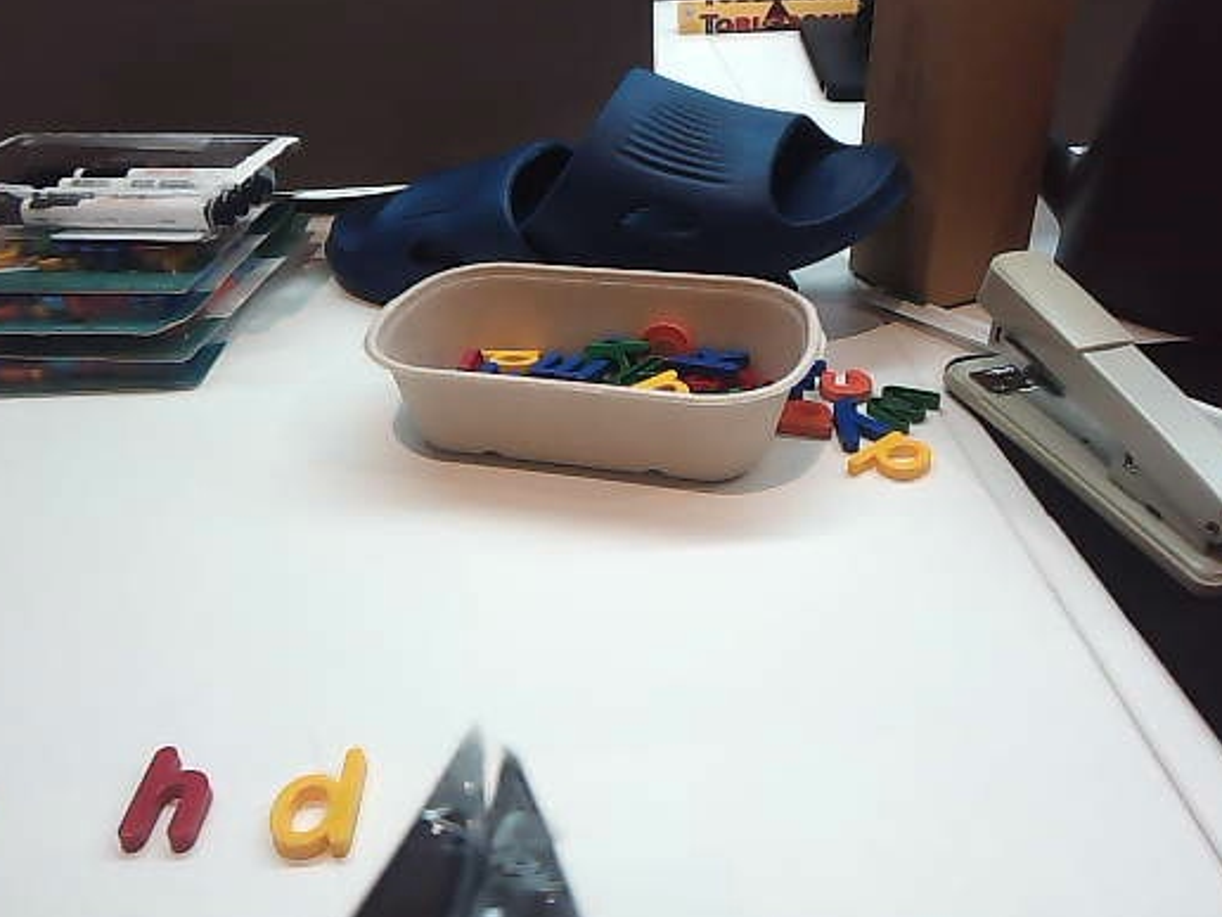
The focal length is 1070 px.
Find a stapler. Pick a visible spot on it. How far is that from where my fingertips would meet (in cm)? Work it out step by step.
Where the fingertips would meet: at (486, 781), depth ~ 9.6 cm
Stapler: at (1064, 382), depth ~ 42.3 cm
Forward = object depth - fingertip depth = 42.3 - 9.6 = 32.7 cm
Right of the fingertips ~ 19.6 cm
Down from the fingertips ~ -2.9 cm
Distance = sqrt(forward**2 + right**2 + down**2) = sqrt(32.7**2 + 19.6**2 + (-2.9)**2) = 38.2 cm
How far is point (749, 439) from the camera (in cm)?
41.8
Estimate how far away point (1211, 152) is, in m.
0.506
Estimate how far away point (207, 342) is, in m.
0.544
